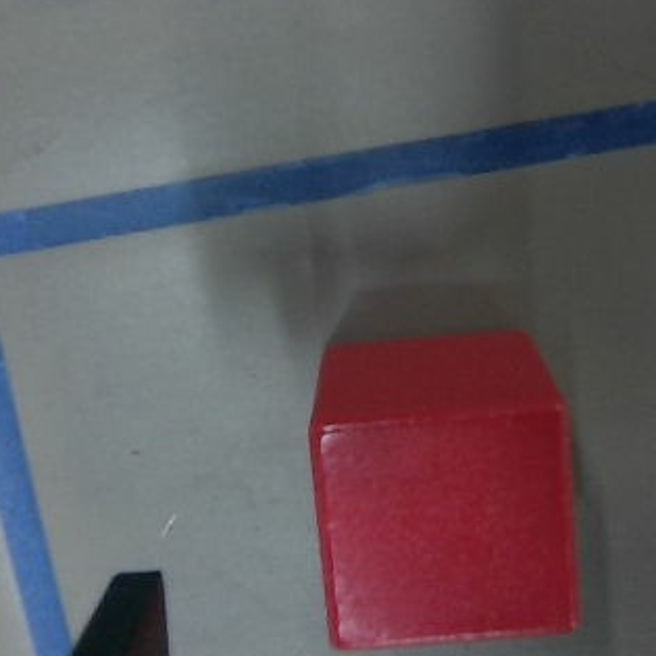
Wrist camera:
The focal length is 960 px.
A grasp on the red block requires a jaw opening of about 43 mm.
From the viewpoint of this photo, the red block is 161 mm away.
